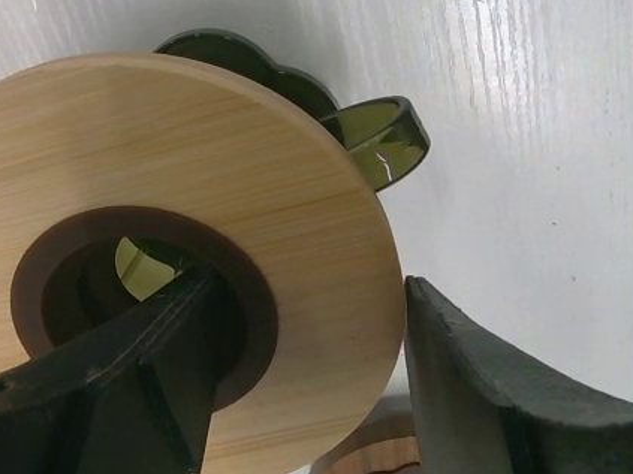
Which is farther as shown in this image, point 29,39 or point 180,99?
point 29,39

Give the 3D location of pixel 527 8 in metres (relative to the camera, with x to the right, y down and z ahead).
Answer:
(0.071, -0.077, 0.192)

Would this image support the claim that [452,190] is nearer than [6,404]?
No

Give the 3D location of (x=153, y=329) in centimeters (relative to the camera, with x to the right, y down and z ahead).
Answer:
(-2.8, 1.6, 10.3)

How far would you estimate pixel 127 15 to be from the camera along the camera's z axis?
0.636 ft

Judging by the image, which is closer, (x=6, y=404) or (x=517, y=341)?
(x=6, y=404)

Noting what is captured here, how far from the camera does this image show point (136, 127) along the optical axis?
114mm

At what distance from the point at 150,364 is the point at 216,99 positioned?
0.166ft

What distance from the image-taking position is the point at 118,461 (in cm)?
7.8

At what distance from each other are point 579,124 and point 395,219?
7.7 centimetres

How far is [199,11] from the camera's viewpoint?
193 mm

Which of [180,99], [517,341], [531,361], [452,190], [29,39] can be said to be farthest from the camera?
[517,341]

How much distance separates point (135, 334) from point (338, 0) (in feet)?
0.449

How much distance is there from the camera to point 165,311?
0.368 ft

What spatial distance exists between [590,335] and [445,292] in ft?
0.235

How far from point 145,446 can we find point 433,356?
0.049 metres

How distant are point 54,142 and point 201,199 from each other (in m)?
0.030

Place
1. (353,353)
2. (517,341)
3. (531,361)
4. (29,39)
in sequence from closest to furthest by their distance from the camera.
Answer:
(531,361), (353,353), (29,39), (517,341)

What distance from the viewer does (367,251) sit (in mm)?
128

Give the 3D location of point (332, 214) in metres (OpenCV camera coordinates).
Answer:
(0.004, -0.005, 0.123)

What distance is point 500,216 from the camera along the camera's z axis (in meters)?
0.230

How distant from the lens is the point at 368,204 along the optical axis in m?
0.122

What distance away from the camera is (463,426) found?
0.080 metres
